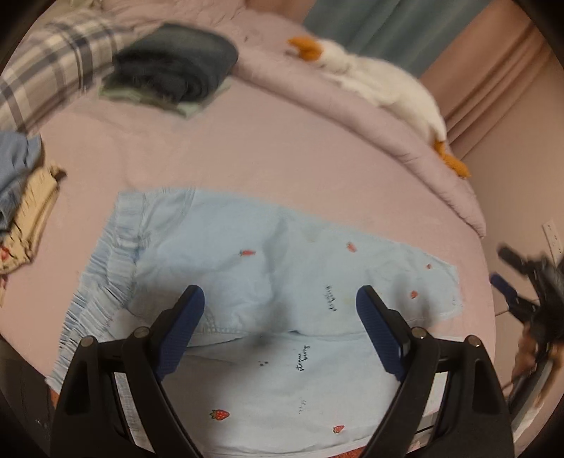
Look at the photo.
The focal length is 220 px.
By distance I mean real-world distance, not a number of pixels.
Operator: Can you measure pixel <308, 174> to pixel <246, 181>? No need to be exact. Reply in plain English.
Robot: The straight-line distance between pixel <308, 174> and pixel <246, 181> is 112 millimeters.
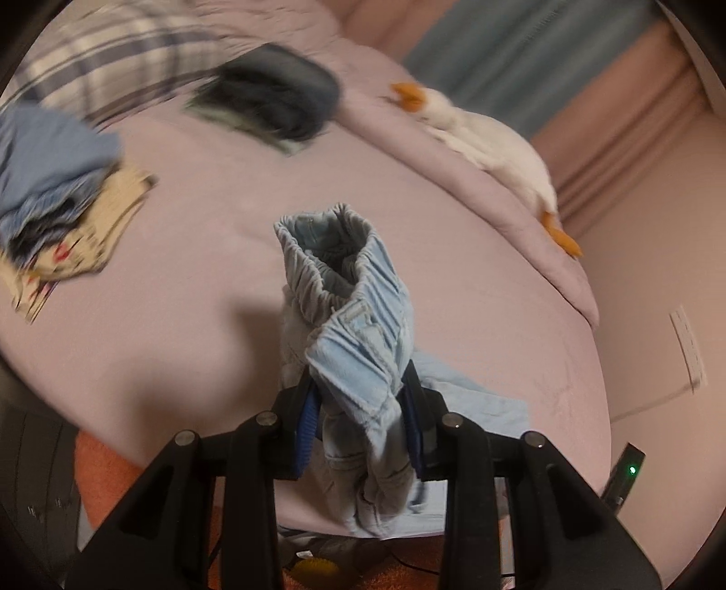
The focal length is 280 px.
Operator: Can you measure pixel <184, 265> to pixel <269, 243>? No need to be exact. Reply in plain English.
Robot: The straight-line distance between pixel <184, 265> and pixel <269, 243> is 96 millimeters.
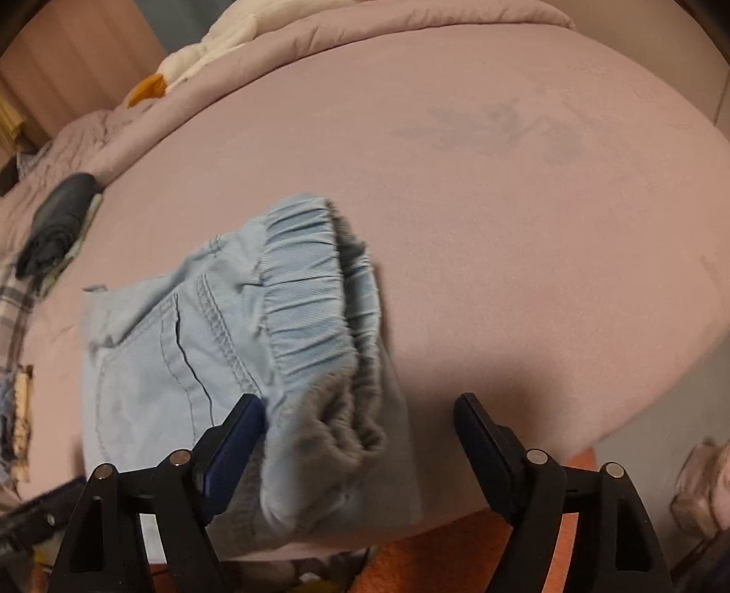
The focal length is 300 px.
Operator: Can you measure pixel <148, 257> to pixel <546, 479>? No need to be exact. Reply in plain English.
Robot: The straight-line distance between pixel <148, 257> and pixel <546, 479> is 321 millimeters.
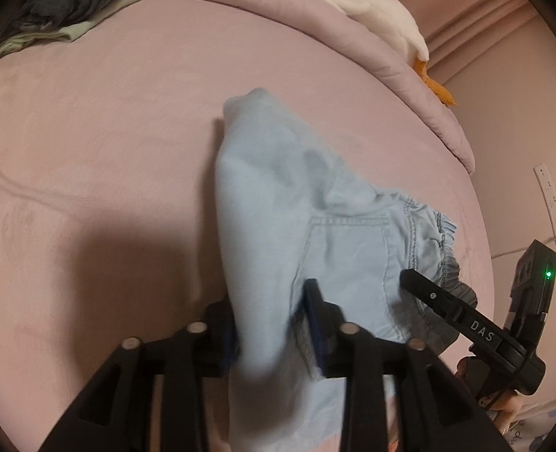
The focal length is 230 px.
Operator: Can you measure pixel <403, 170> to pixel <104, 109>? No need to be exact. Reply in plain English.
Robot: The straight-line distance between pixel <403, 170> and pixel <104, 109> is 366 millimeters.
